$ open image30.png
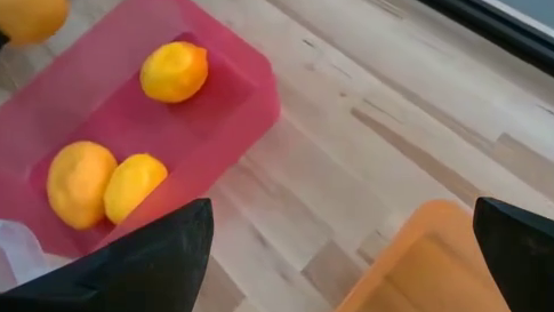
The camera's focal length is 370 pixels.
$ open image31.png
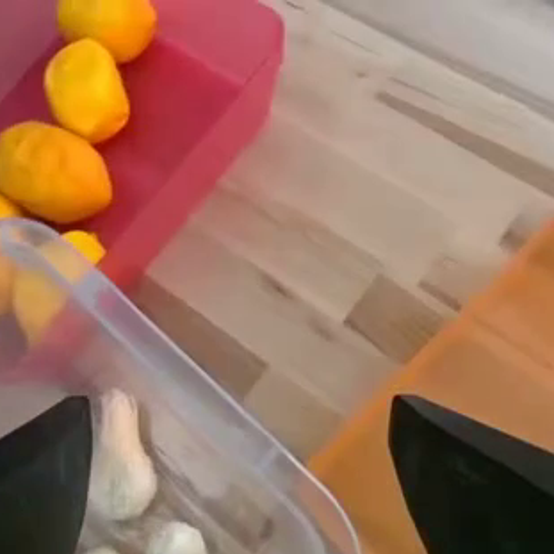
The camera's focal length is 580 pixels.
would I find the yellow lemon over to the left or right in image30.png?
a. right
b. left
b
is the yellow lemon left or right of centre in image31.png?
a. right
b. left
b
